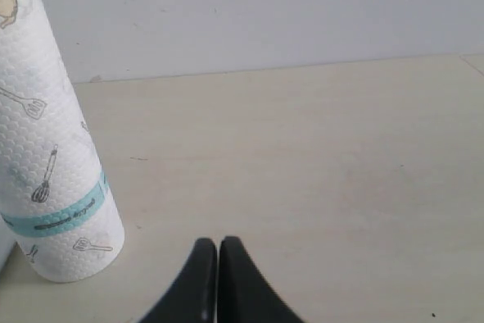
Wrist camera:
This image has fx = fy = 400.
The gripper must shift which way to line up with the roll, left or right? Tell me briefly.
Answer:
Hmm, left.
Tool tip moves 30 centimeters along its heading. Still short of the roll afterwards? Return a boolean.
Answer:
false
